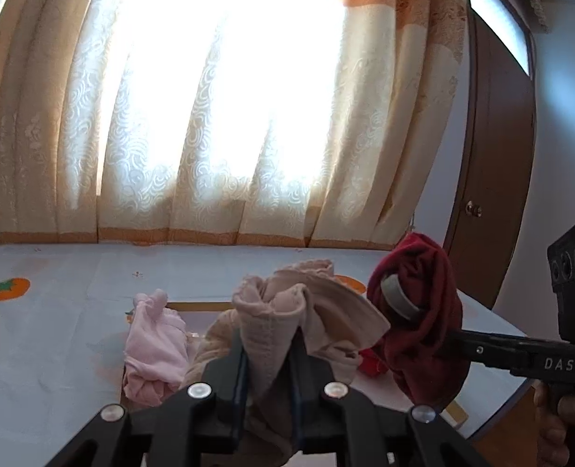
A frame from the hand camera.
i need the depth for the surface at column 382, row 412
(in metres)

~0.065 m.

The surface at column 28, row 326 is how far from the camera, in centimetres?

~20.7 cm.

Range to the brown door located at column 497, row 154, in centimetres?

~91.5 cm.

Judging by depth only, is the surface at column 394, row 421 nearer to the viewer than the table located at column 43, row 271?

Yes.

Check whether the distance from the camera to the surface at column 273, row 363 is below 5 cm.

No.

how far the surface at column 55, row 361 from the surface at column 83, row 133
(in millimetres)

~379 mm.

